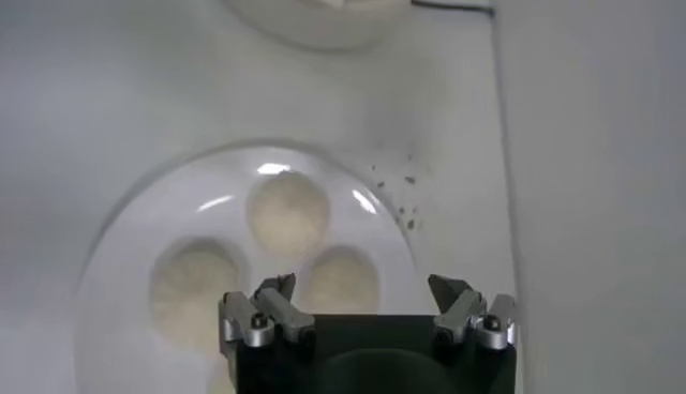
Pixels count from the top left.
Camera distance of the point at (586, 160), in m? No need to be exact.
Maybe 0.38 meters.
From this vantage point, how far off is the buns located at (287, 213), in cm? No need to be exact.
That's 37 centimeters.
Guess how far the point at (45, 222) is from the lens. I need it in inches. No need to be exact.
The point at (45, 222) sits about 12 inches away.
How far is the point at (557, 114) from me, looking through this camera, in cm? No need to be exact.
Looks like 42 centimeters.
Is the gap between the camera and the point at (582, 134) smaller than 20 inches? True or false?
true
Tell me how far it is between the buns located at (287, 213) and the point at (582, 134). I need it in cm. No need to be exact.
It comes to 33 centimeters.
